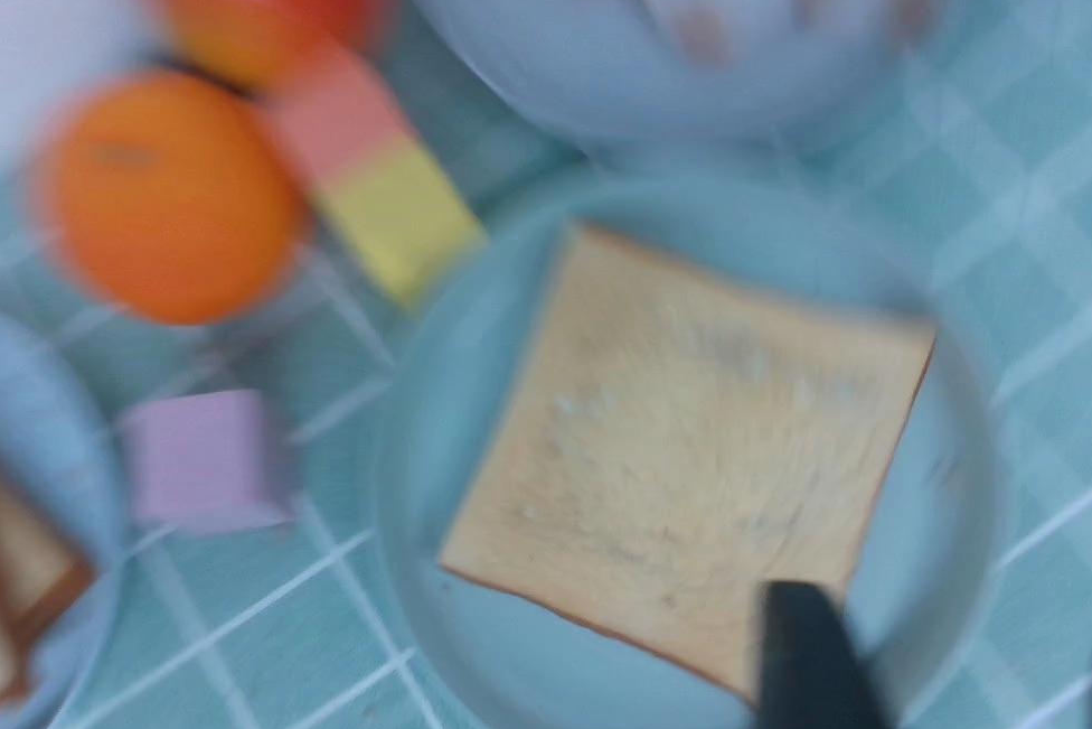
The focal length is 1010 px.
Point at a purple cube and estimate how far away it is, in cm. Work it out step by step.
Position in the image: (203, 460)
Edge pixels: (128, 473), (295, 452)
Apparent size = √((295 − 128)² + (473 − 452)²) = 168 px
Real size ≈ 4.9 cm
Distance from the camera = focal length × real size ÷ apparent size = 1010 × 4.9 ÷ 168 = 29.5 cm
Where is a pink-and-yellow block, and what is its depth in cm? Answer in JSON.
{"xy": [376, 174], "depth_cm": 30.3}
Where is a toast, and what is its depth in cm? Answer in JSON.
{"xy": [684, 460], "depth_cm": 27.4}
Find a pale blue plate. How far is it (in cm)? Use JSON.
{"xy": [95, 483], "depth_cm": 32.8}
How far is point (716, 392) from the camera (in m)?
0.280
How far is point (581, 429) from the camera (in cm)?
28.3
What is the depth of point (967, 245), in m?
0.319
